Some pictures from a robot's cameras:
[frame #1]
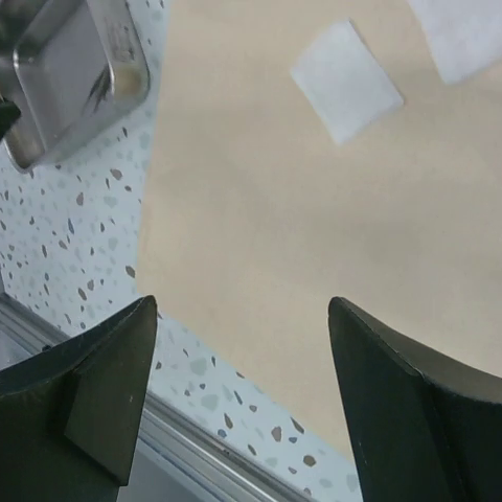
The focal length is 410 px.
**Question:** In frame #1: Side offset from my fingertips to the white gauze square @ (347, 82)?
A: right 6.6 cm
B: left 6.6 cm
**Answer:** A

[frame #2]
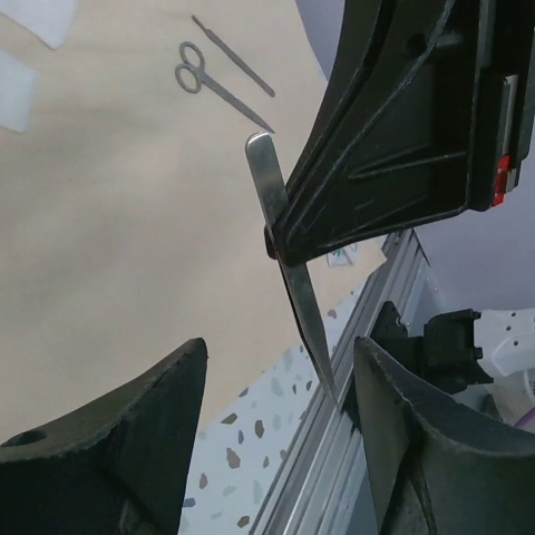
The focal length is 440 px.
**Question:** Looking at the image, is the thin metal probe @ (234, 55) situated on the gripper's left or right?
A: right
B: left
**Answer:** B

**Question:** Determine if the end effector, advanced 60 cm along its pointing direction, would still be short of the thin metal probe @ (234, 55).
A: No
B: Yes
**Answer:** A

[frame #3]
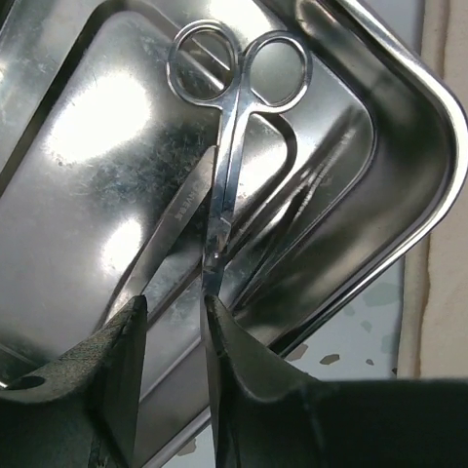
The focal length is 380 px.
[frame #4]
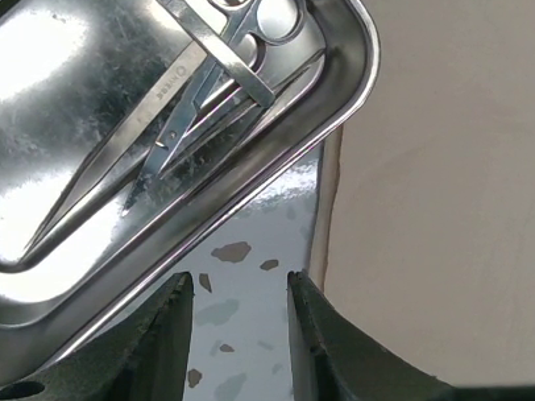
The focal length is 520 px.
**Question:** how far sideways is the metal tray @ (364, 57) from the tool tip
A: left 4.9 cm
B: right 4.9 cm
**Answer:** B

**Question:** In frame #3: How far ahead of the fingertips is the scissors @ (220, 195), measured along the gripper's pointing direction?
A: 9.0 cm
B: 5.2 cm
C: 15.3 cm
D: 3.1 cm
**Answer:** D

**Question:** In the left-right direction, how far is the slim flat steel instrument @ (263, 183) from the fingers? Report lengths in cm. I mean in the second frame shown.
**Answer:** left 0.5 cm

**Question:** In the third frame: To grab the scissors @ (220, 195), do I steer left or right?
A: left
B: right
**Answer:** B

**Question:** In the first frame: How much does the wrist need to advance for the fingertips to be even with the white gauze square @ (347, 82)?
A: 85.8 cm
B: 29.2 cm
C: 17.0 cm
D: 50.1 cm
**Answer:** C

